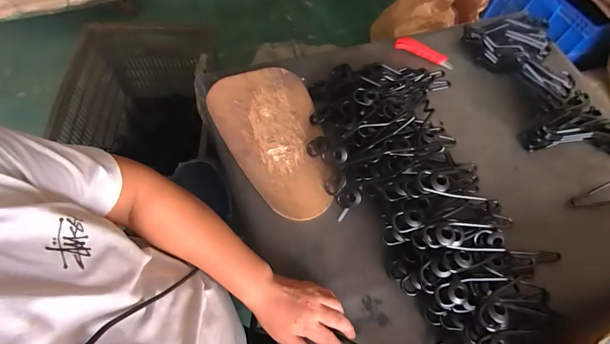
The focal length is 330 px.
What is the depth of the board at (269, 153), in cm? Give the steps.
Endpoints: (243, 72), (316, 218)
Physical span: about 33.2 cm
Span in pixels = sqrt((316 - 243)^2 + (218 - 72)^2) = 163 px
Depth = focal length * physical span / span in pixels = 330 * 33.2 / 163 = 67.2 cm
